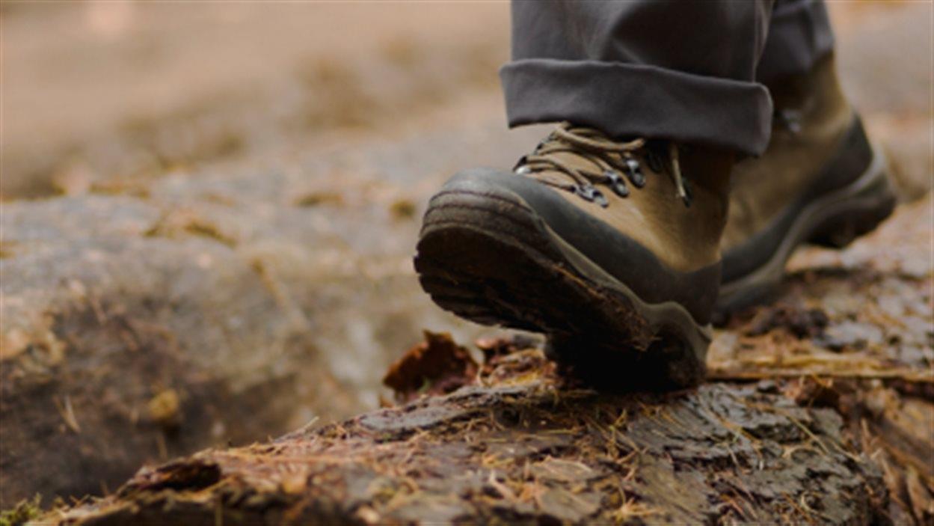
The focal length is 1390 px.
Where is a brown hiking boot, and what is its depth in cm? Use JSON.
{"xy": [588, 252], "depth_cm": 90.3}
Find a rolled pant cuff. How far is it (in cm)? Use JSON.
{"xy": [640, 102], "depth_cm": 98.6}
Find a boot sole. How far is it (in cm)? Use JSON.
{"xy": [552, 293], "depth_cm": 88.3}
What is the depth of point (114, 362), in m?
1.206
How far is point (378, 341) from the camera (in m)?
1.434
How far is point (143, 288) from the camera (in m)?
1.265
